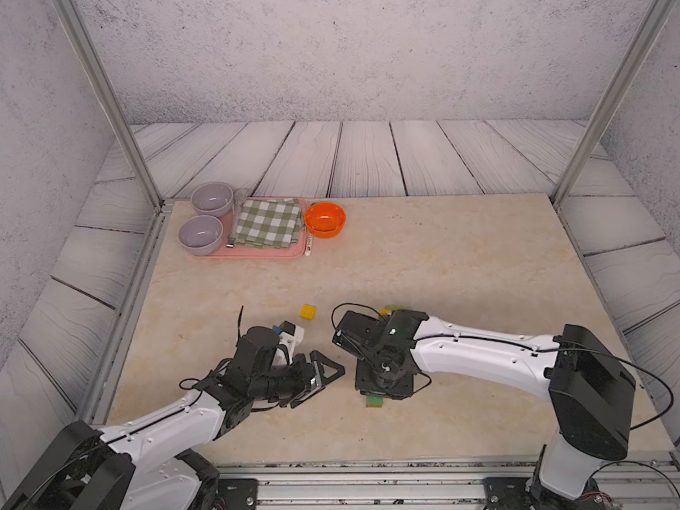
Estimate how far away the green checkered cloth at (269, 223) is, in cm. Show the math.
Physical size ≈ 18.1 cm
Opposite edges: (236, 223), (302, 223)
Apparent size = 302 - 236 = 66 px
Focal length ≈ 420 px
Distance from the camera = focal length × physical size / apparent size = 420 × 18.1 / 66 = 115.2 cm
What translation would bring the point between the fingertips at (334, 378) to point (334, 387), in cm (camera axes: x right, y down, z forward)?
0.1, 4.1, 6.5
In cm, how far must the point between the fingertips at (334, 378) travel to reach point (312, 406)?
9.1
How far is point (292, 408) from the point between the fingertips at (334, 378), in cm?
9.6
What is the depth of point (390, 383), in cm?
69.9
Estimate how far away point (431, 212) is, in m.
1.213
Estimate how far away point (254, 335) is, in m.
0.693
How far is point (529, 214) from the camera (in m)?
1.214
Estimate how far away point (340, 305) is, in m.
0.719
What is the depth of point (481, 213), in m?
1.212
